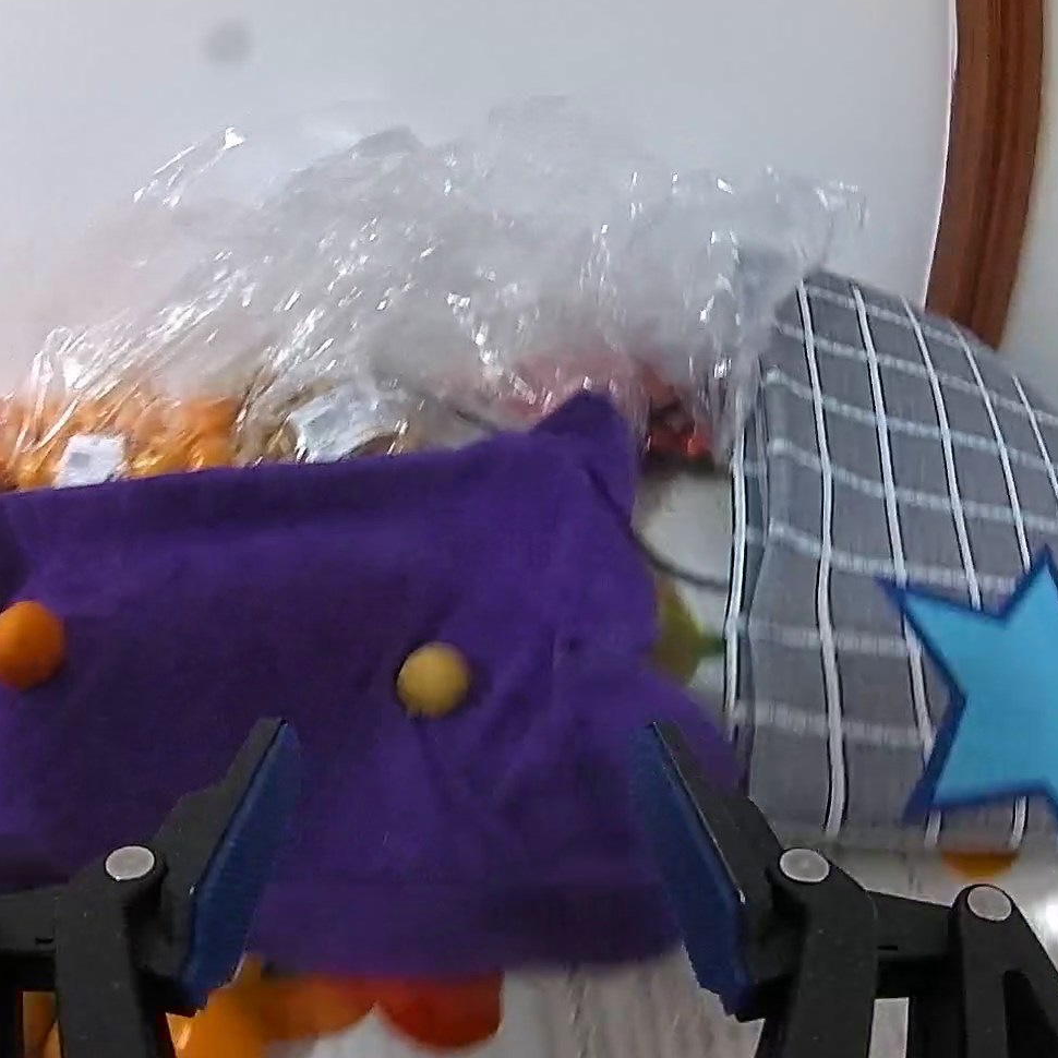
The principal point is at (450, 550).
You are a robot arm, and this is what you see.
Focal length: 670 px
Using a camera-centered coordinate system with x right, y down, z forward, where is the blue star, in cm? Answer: (23.2, 5.8, 19.6)
